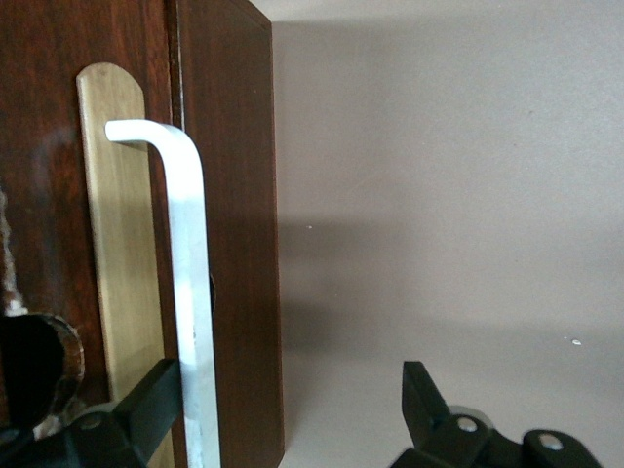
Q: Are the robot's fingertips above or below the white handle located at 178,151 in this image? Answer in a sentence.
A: The robot's fingertips appear below the white handle located at 178,151 in the image.
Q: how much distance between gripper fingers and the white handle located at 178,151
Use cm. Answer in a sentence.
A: Right now, the white handle located at 178,151 is 10.5 centimeters from the gripper tips.
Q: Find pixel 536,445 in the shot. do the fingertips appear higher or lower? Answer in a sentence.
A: In the shot, the fingertips appear higher than pixel 536,445.
